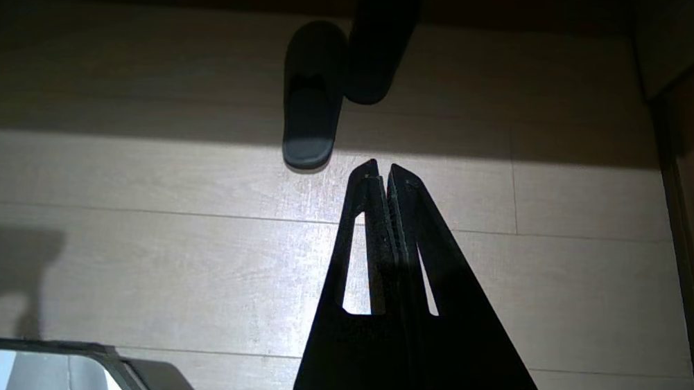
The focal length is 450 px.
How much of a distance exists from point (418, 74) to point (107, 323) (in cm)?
62.5

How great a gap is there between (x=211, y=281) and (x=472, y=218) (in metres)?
0.405

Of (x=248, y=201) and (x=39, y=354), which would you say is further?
(x=248, y=201)

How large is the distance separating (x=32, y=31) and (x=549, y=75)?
3.012 ft

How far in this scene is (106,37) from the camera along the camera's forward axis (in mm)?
779

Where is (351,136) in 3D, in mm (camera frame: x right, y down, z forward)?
(6, -97, 730)

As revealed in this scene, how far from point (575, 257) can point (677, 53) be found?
36.7 cm

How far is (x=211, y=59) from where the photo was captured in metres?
0.770

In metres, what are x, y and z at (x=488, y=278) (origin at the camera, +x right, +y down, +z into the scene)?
(0.208, 0.124, 0.660)

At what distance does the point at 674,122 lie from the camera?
716mm

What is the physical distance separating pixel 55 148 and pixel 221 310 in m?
0.383

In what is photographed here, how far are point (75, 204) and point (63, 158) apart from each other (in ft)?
0.273

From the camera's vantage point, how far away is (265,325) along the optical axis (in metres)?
0.631

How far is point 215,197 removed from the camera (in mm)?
689

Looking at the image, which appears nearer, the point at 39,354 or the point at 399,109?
the point at 39,354

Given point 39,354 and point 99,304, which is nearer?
point 39,354

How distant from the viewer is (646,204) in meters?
0.707

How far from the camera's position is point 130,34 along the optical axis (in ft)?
2.564

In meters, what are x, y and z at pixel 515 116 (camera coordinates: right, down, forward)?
(0.284, -0.134, 0.753)

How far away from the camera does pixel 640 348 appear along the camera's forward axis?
0.635 metres

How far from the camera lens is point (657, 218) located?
2.296 feet
